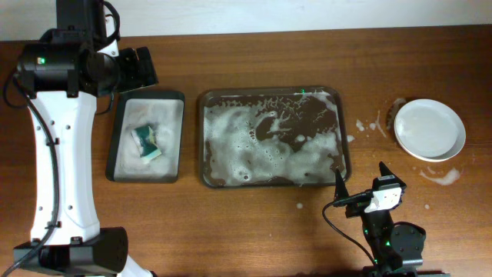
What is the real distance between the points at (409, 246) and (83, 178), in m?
0.519
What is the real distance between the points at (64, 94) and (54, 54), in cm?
5.0
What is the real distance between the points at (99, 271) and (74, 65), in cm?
26.4
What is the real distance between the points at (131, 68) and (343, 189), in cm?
46.7
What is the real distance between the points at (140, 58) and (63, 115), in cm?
23.9
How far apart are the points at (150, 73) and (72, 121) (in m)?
0.226
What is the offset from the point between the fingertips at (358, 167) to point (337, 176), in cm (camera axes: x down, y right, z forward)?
1.8, -5.1, -2.0
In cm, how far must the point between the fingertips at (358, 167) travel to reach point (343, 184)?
6.9
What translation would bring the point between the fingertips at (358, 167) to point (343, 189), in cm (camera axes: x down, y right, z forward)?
4.1, -4.8, -5.2
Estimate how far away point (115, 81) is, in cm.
55.7
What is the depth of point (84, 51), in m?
0.429
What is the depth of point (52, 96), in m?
0.412
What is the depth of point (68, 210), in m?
0.408
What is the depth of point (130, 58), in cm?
59.3
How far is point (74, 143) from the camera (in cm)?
41.5
